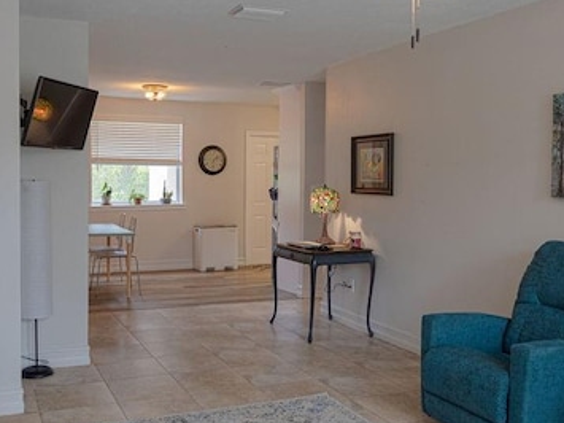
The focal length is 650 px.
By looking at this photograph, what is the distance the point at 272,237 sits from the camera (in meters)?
9.92

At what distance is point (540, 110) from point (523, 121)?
0.48 feet

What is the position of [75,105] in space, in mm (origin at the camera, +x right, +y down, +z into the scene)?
(-1381, -706, 4277)

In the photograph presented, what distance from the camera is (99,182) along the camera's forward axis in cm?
912

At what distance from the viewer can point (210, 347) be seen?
5170mm

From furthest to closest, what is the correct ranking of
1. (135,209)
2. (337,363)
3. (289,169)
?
(135,209) > (289,169) > (337,363)

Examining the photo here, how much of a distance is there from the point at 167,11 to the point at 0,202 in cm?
163

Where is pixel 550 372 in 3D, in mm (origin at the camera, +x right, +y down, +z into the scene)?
(1206, 725, 3012)

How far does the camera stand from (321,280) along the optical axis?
689 cm

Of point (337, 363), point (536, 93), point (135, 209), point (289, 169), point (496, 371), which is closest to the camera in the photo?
point (496, 371)

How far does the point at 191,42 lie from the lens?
5.14 metres

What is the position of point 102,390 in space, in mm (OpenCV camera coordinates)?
(-1133, 1124, 4081)

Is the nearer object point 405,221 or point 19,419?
point 19,419

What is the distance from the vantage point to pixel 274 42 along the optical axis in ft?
16.9

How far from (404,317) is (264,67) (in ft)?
8.97

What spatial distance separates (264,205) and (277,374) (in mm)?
5704

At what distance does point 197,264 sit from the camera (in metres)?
9.47

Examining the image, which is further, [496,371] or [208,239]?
[208,239]

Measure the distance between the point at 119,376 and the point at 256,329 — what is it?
5.49 feet

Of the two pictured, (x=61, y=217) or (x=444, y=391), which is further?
(x=61, y=217)

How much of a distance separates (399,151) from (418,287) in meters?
1.09

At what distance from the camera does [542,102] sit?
399 cm

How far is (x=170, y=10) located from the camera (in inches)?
164
